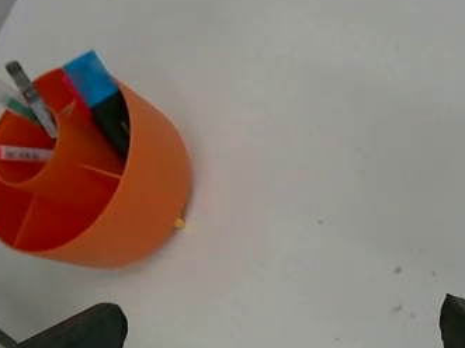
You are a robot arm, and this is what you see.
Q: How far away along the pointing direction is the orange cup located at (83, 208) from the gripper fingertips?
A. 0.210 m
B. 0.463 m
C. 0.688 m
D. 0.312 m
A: A
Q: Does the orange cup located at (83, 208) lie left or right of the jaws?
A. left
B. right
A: A
